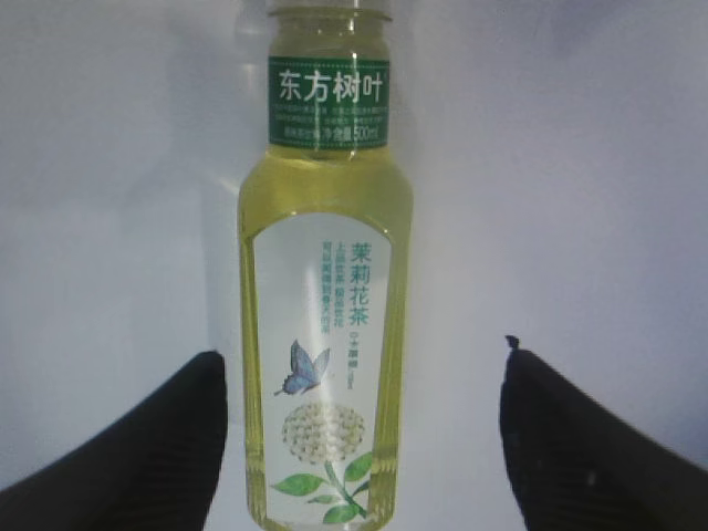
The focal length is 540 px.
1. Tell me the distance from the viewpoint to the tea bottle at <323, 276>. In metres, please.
About 0.169 metres.
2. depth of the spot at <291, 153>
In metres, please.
About 0.170 metres.
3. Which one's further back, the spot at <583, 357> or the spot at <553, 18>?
The spot at <583, 357>.
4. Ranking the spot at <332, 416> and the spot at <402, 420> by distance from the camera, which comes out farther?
The spot at <402, 420>.
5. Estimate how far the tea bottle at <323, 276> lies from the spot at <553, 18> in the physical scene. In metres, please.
About 0.130 metres.
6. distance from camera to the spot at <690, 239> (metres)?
About 0.231 metres.
